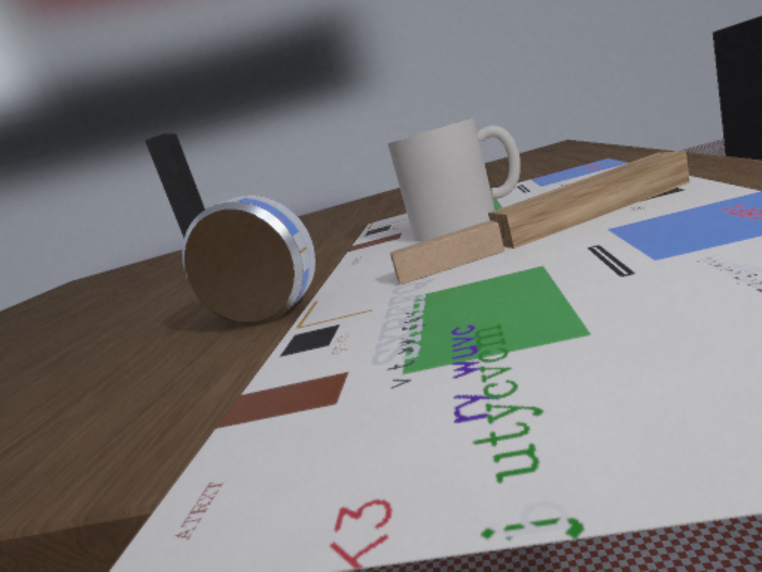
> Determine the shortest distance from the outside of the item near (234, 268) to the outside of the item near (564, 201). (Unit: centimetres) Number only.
13
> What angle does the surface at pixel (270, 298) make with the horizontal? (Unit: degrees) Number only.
90
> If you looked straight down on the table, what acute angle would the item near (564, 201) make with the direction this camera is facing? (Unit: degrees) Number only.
77
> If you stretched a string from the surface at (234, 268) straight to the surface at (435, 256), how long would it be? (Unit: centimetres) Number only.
13
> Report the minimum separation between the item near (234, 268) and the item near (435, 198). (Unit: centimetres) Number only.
12
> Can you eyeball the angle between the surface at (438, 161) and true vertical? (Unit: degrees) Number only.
0
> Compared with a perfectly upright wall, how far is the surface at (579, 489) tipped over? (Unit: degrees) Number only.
90
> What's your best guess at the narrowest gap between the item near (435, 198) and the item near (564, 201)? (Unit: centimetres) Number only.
6
